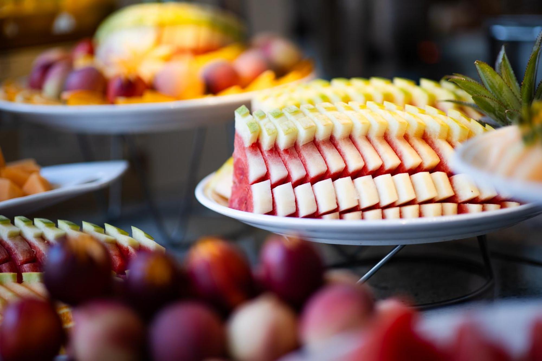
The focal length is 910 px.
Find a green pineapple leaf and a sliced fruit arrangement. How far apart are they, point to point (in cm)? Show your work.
Green pineapple leaf: at (529, 79), depth ≈ 98.5 cm
Sliced fruit arrangement: at (354, 163), depth ≈ 95.6 cm
Gap in the image plane ≈ 21.4 cm
Depth gap = 98.5 − 95.6 = 2.9 cm
Straight-line distance = √(gap in the image plane² + depth gap²) = √(21.4² + 2.9²) = 21.6 cm
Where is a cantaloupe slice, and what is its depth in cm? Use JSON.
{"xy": [25, 165], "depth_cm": 116.6}
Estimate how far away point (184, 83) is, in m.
1.401
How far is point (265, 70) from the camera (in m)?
1.493
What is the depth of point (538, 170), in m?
0.703
